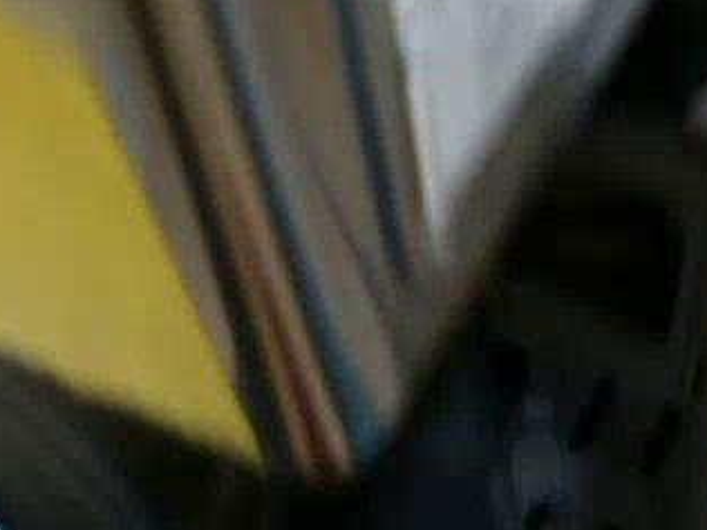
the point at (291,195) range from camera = 8 cm
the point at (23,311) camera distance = 10 cm
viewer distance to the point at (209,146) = 7 cm
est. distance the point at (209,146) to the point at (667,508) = 22 cm
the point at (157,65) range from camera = 7 cm
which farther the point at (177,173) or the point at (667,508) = The point at (667,508)
